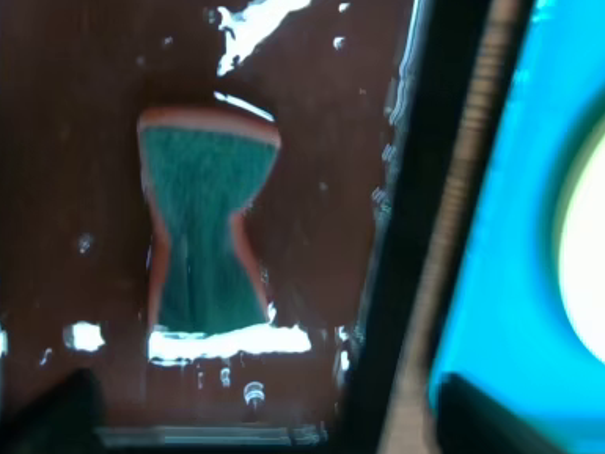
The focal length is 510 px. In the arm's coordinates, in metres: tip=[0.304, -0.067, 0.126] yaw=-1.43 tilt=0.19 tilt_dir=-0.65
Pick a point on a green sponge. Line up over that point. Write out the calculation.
Green sponge: pixel (208, 148)
Spot straight below the gripper: (226, 212)
Error right in the image ≈ -0.007 m
Error up in the image ≈ 0.025 m
Image right, in the arm's axes = (cos(yaw), sin(yaw)) = (cos(-1.43), sin(-1.43)) = (0.140, -0.990)
Image up, in the arm's axes = (-sin(yaw), cos(yaw)) = (0.990, 0.140)
Move = error right · image right + error up · image up = -0.007 · (0.140, -0.990) + 0.025 · (0.990, 0.140) = (0.024, 0.010) m
Goal = tip + move = (0.304, -0.067) + (0.024, 0.010) = (0.328, -0.057) m
Length of the move = √(0.024² + 0.010²) = 0.026 m
Lined up before the move (within 0.02 m)? 0.026 ≥ 0.02, so no
